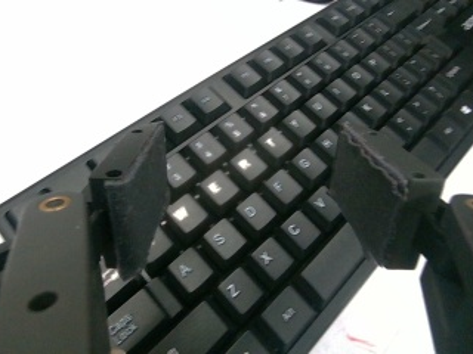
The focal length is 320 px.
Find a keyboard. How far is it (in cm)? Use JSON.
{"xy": [408, 68], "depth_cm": 20.0}
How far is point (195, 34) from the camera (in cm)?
22.0
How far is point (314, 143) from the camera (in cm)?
16.4
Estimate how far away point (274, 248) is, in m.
0.14
